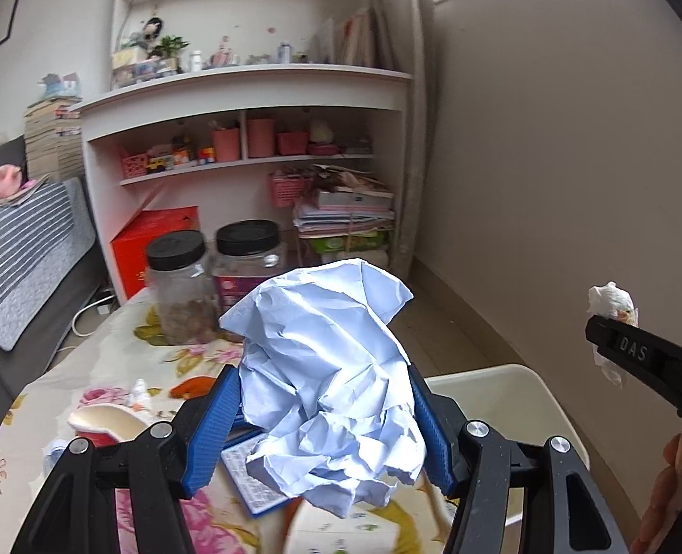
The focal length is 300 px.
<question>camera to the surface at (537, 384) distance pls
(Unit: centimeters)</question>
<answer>36.8 centimeters.</answer>
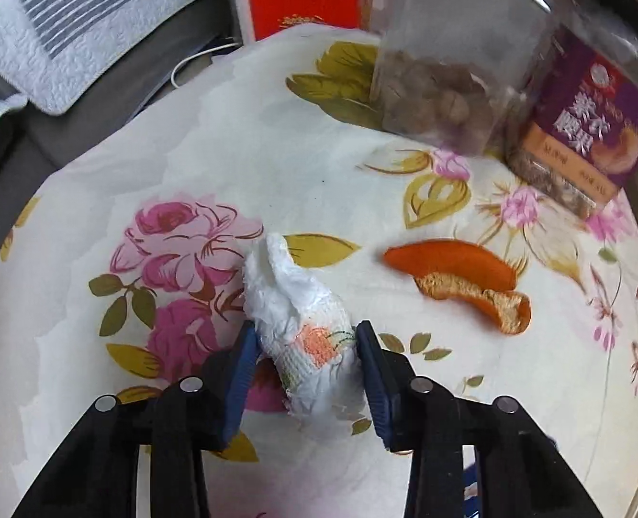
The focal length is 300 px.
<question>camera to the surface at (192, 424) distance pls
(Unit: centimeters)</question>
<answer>6.2 centimeters.</answer>
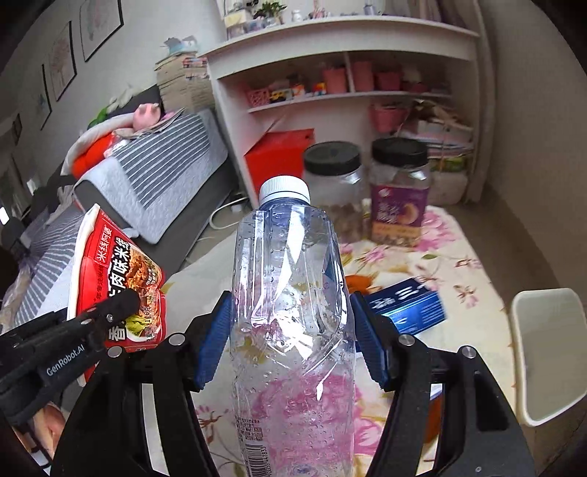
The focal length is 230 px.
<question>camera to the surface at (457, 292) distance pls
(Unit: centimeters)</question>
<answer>26.4 centimeters.</answer>
